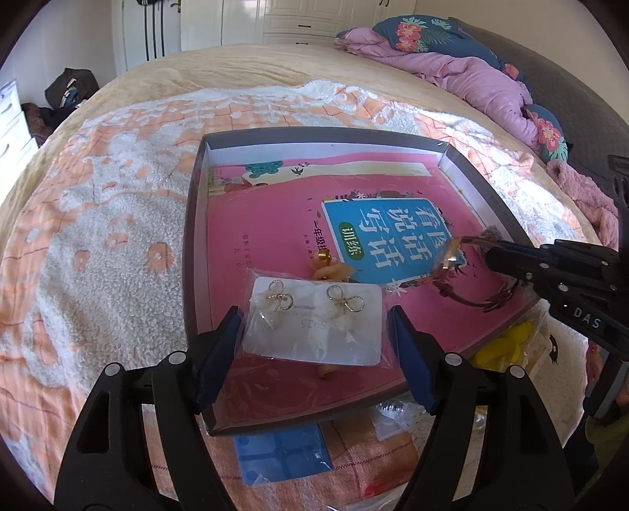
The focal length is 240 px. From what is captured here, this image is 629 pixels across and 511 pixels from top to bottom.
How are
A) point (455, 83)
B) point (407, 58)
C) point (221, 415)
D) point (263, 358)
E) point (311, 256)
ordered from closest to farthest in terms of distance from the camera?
1. point (221, 415)
2. point (263, 358)
3. point (311, 256)
4. point (455, 83)
5. point (407, 58)

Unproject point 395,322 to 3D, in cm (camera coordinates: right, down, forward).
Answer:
(3.6, 3.2, 10.1)

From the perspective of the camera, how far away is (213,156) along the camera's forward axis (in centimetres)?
20.5

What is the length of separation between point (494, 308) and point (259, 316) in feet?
0.634

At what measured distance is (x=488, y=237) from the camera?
18.8cm

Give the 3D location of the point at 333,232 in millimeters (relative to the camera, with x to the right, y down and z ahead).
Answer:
(14, -14, 186)

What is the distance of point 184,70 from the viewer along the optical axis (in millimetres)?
525

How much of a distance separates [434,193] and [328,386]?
0.749ft

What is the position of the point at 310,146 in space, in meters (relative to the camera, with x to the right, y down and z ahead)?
(-0.004, -0.107, 0.234)

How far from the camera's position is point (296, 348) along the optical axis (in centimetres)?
10.0

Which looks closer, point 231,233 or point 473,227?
point 231,233

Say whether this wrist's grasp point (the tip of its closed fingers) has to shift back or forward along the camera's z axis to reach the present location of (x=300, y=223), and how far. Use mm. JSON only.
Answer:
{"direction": "forward", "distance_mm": 56}

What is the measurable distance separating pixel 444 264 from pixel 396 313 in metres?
0.097

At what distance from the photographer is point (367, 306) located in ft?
0.360

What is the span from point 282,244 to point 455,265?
0.492 feet

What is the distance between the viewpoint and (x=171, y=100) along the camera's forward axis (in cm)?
33.7

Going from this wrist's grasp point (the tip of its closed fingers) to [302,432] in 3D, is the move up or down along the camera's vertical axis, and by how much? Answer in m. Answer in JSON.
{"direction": "down", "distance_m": 0.048}

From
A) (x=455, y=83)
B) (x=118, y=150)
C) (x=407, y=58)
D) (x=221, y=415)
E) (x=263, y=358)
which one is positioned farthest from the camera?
(x=407, y=58)

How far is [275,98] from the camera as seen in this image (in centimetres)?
35.6

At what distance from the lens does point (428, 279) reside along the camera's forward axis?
175 mm

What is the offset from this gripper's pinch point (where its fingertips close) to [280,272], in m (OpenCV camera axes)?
(-0.022, -0.020, 0.030)

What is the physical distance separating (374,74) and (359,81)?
22.5 centimetres

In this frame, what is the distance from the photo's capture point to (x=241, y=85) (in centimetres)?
40.2

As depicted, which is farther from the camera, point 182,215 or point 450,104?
point 450,104

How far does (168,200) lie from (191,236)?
82 millimetres

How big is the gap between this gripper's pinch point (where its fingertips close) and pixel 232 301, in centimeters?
5.3

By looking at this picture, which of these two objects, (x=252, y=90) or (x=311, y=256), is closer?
(x=311, y=256)
